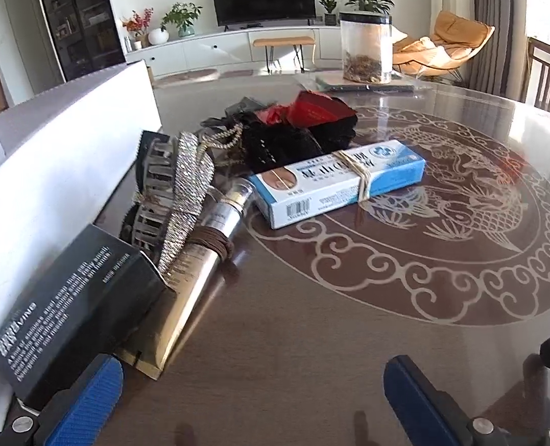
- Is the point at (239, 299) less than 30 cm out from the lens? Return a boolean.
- true
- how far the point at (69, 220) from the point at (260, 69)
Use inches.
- 107.0 in
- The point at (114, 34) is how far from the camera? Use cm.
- 238.9 cm
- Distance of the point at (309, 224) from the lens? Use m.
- 0.221 m
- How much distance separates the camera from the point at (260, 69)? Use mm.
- 2555 mm
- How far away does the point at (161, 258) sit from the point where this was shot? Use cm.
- 17.3 cm
